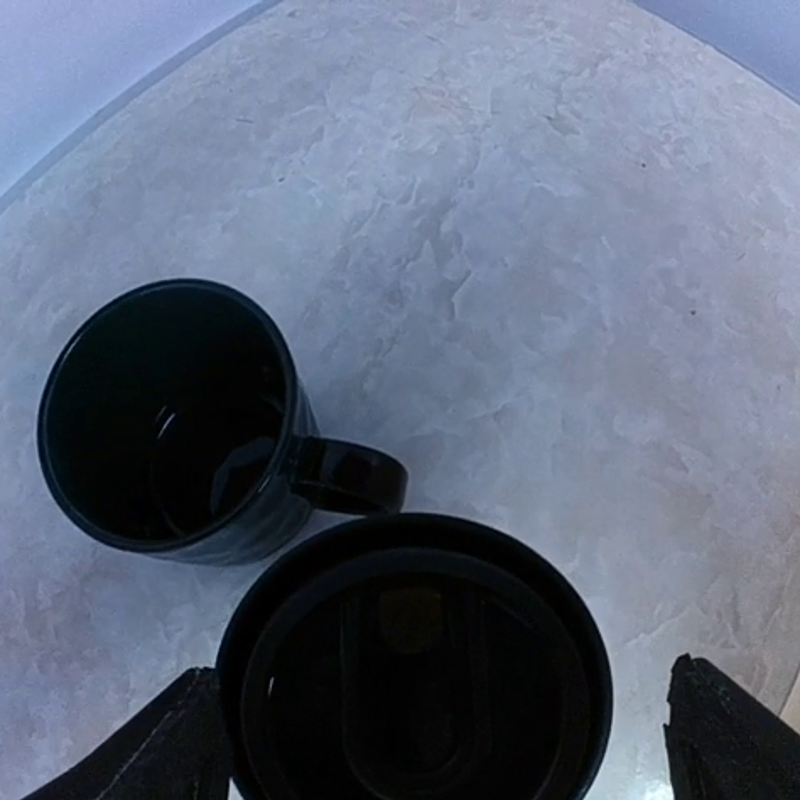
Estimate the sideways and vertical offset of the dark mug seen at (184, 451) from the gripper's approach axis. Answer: left by 0.107 meters, down by 0.033 meters
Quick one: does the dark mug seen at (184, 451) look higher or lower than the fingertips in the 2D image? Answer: higher
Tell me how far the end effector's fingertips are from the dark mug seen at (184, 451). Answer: ~0.180 meters
